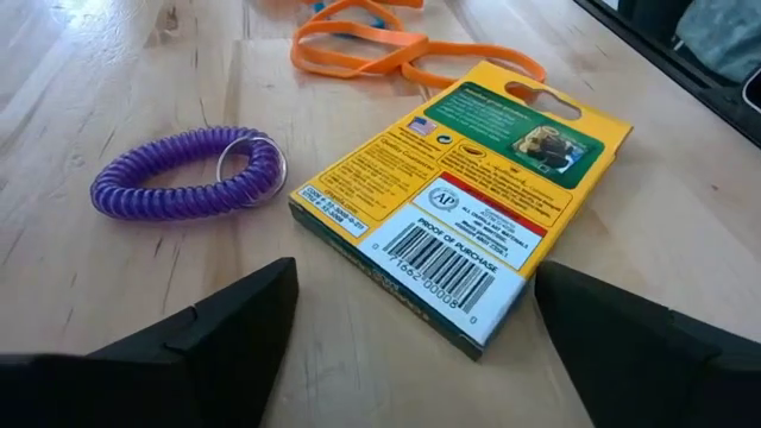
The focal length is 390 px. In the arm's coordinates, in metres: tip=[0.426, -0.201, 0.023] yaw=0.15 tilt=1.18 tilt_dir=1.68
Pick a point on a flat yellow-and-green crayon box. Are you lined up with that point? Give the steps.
Flat yellow-and-green crayon box: at (464, 226)
Spot straight below the gripper: (418, 284)
Error right in the image: about 0.014 m
Error up in the image: about 0.016 m
Image right, in the arm's axes = (cos(yaw), sin(yaw)) = (cos(0.15), sin(0.15)) = (0.989, 0.149)
Image up, in the arm's axes = (-sin(yaw), cos(yaw)) = (-0.149, 0.989)
Move = error right * image right + error up * image up = 0.014 * (0.989, 0.149) + 0.016 * (-0.149, 0.989) = (0.011, 0.018) m
New position = tip + move = (0.426, -0.201) + (0.011, 0.018) = (0.437, -0.183) m
Distance to move = sqrt(0.011^2 + 0.018^2) = 0.021 m
Lined up (within 0.02 m)? 0.021 >= 0.02, so no
